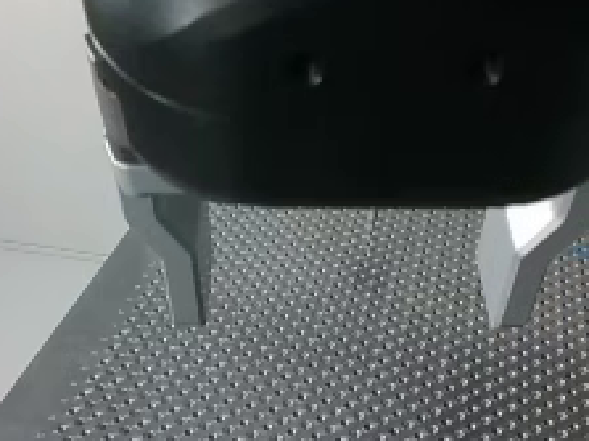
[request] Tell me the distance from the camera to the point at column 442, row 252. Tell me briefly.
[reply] The depth is 85.0 centimetres.
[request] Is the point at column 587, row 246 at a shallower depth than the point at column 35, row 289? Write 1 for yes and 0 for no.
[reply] 1
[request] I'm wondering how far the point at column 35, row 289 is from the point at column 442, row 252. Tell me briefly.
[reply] Approximately 128.3 centimetres.
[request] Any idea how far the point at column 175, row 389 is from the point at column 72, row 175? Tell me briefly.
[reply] 126.2 centimetres or so.
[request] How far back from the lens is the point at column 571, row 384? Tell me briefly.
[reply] Depth: 68.5 centimetres.
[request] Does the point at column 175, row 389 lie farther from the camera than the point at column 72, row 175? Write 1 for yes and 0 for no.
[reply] 0
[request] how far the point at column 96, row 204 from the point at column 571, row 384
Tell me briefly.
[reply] That's roughly 139.6 centimetres.
